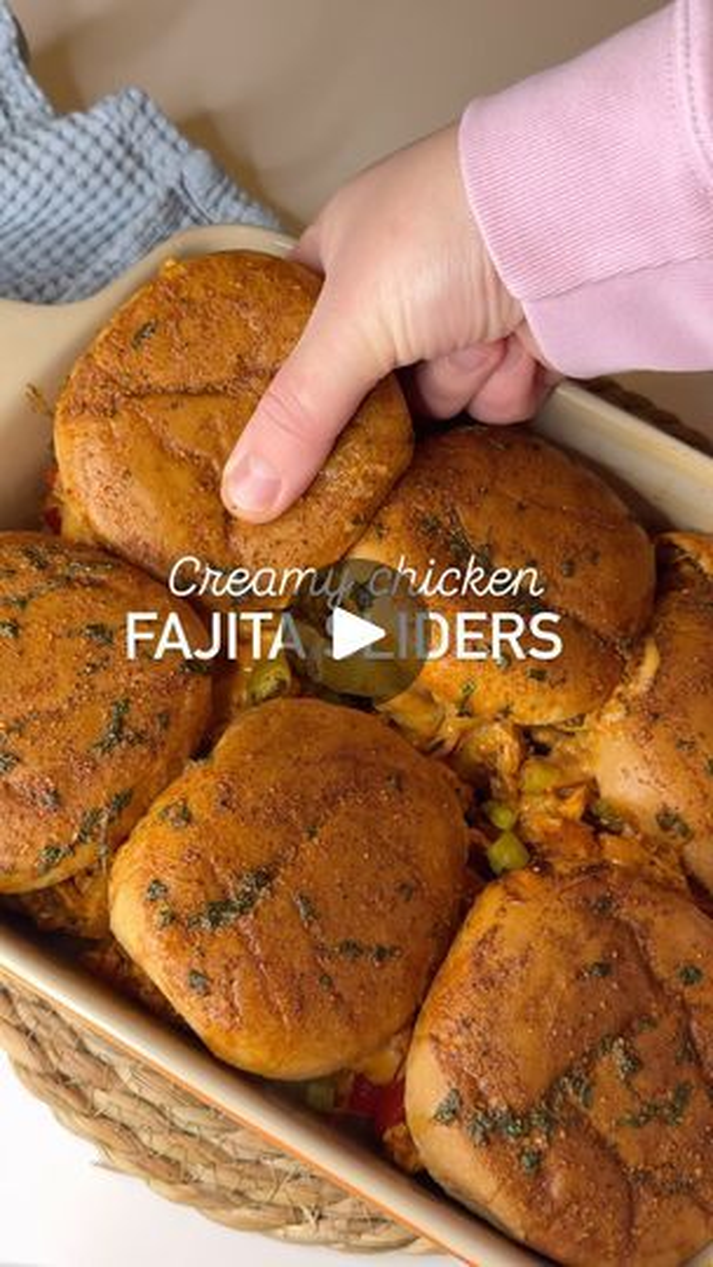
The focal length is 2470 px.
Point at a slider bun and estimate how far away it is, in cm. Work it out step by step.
Location: (294, 888)
Edge pixels: (219, 1057), (374, 719)
Size in pixels = sqrt((374 - 219)^2 + (1057 - 719)^2) = 372 px
True size ≈ 9.0 cm
Distance from the camera = focal length * true size / size in pixels = 2470 * 9.0 / 372 = 59.8 cm
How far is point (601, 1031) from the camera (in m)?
0.60
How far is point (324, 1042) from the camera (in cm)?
59.3
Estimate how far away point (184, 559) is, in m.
0.64
